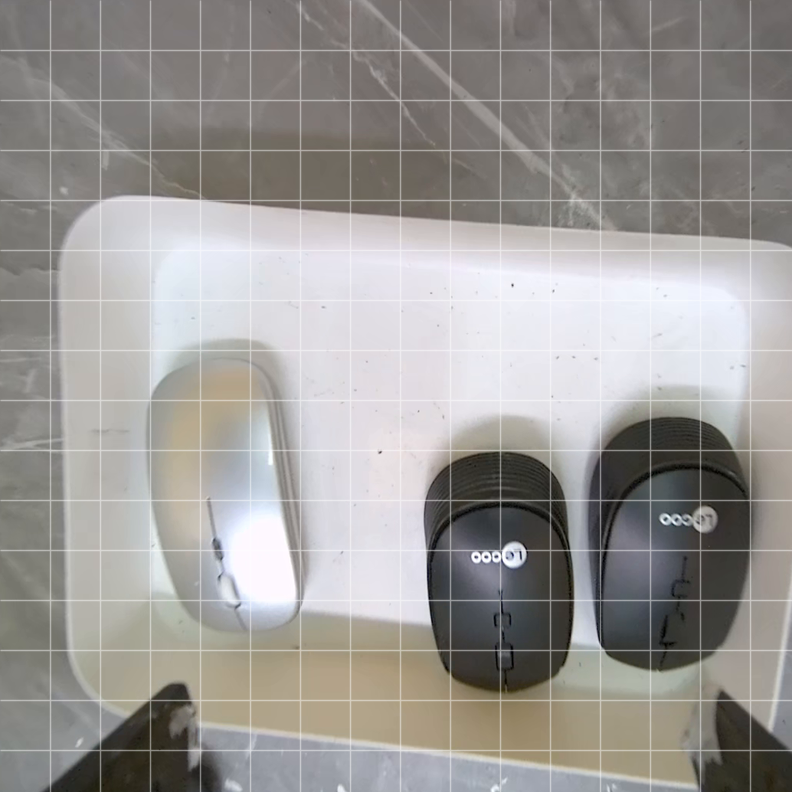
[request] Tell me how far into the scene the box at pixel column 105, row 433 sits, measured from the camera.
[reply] 22.2 centimeters
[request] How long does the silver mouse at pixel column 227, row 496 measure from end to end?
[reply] 11.3 centimeters
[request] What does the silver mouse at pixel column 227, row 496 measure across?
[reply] 5.8 centimeters
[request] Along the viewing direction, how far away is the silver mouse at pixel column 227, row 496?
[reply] 21.6 centimeters
